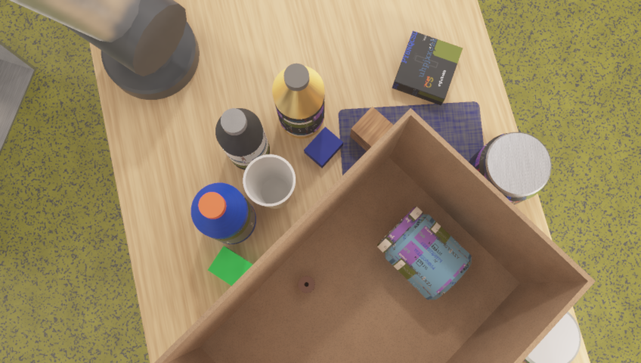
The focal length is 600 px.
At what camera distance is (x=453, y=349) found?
81.7 centimetres

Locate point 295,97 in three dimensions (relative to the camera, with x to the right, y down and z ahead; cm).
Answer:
(-3.0, -10.2, 73.0)

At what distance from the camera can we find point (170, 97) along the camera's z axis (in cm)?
88.4

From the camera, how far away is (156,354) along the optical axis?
82.2cm

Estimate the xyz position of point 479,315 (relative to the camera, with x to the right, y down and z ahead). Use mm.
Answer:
(217, 183, 825)

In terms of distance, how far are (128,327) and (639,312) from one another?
4.294 ft

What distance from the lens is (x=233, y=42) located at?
898mm

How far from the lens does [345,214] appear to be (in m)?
0.849

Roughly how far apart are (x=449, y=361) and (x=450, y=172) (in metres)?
0.273

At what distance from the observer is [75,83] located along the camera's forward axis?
1.662m

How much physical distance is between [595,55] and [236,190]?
51.66 inches

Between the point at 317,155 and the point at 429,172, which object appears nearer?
the point at 429,172

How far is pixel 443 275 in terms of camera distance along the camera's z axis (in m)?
0.755

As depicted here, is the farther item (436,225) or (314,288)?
(314,288)

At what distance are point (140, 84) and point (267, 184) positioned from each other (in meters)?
0.226

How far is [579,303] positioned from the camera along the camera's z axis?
5.096ft

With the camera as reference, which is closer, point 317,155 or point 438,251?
point 438,251
